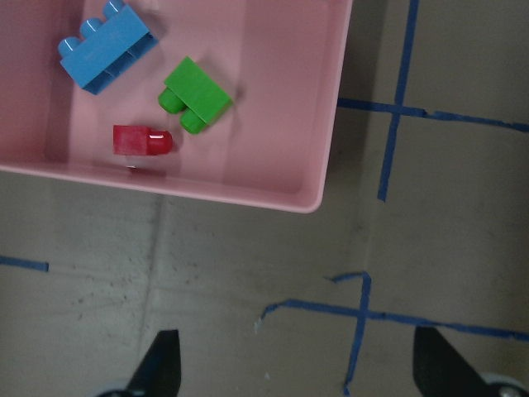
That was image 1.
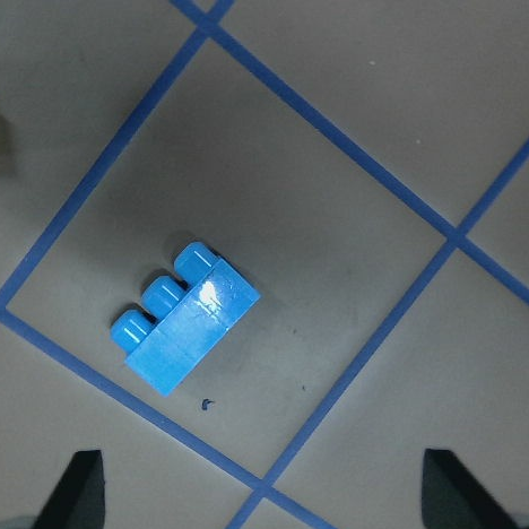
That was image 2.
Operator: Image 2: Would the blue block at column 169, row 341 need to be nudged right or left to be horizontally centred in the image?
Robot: Right.
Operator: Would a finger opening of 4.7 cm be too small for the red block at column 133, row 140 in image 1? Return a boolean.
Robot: False
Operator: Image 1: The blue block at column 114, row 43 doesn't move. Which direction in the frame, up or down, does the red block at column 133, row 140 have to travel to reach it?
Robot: Up.
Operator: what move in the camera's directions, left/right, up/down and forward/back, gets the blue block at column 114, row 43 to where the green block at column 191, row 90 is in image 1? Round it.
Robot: Right by 8 cm, then down by 5 cm, then forward by 0 cm.
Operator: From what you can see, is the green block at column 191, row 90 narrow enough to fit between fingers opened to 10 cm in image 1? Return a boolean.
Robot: True
